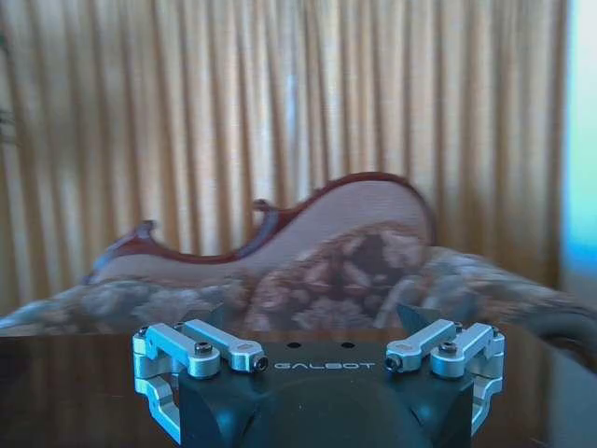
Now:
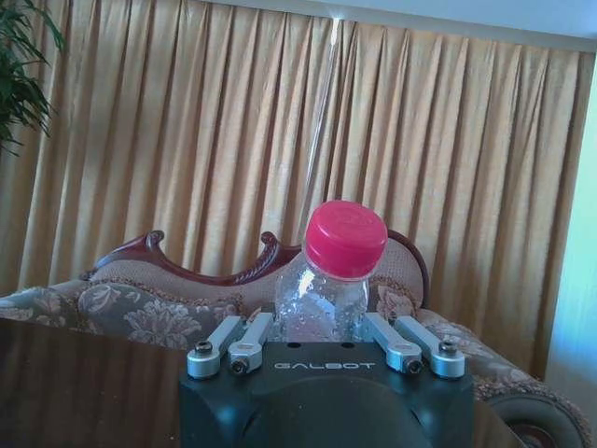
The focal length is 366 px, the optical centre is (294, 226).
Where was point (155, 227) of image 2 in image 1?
[147, 217]
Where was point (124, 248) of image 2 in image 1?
[119, 245]
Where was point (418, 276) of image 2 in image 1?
[421, 214]
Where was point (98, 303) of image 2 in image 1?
[102, 305]
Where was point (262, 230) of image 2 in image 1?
[254, 198]
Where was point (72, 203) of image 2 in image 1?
[57, 210]
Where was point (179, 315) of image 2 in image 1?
[188, 299]
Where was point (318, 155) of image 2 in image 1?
[297, 110]
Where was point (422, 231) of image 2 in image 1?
[417, 168]
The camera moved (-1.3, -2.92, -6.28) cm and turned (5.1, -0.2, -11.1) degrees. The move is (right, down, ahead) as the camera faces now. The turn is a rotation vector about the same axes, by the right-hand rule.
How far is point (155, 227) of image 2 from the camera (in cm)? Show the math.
Same point in image 1: (147, 217)
Lens distortion: small
Without the rotation = (147, 217) rotated by (-5.1, 0.2, 11.1) degrees = (150, 221)
Shift in y = 221 − 227 = -6 px, too small to triangulate
Depth ≈ 237.5 cm
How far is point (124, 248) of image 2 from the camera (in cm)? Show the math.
Same point in image 1: (119, 245)
Lens distortion: small
Without the rotation = (119, 245) rotated by (-5.1, 0.2, 11.1) degrees = (116, 243)
Shift in x = 116 − 124 = -8 px, too small to triangulate
Depth ≈ 181.6 cm
